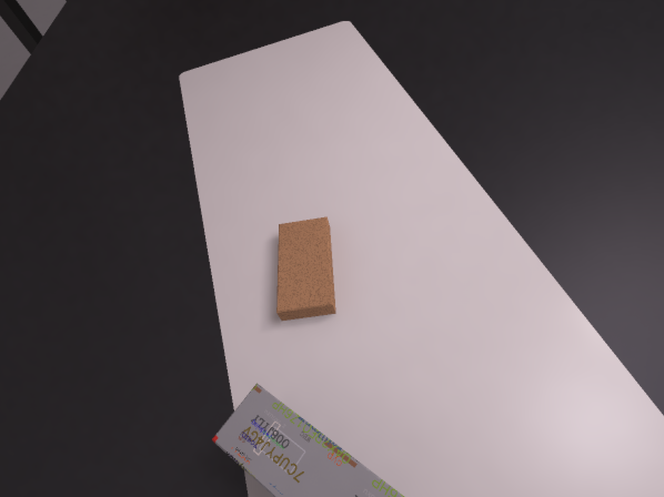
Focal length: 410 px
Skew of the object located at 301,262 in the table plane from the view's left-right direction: 87°
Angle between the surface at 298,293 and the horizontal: 0°
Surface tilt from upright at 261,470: 90°
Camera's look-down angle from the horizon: 52°
